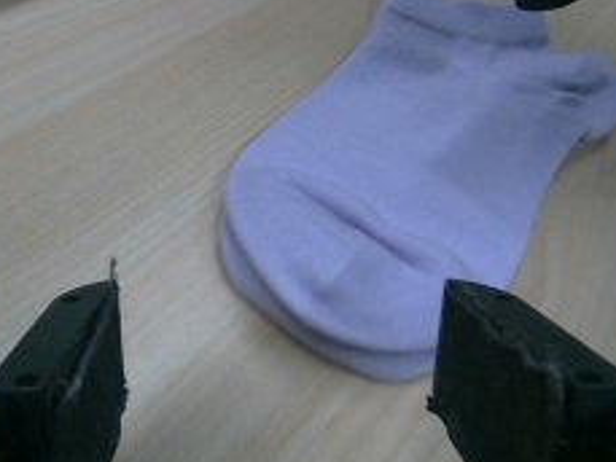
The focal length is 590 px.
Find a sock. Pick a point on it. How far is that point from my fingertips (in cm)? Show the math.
Where the fingertips would meet: pixel (286, 318), depth ~ 11.4 cm
Sock: pixel (420, 183), depth ~ 18.9 cm
Forward = object depth - fingertip depth = 18.9 - 11.4 = 7.5 cm
Right of the fingertips ~ 5.0 cm
Down from the fingertips ~ -3.9 cm
Distance = sqrt(forward**2 + right**2 + down**2) = sqrt(7.5**2 + 5.0**2 + (-3.9)**2) = 9.8 cm
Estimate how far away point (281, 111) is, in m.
0.193
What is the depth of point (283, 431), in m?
0.134
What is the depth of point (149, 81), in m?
0.185
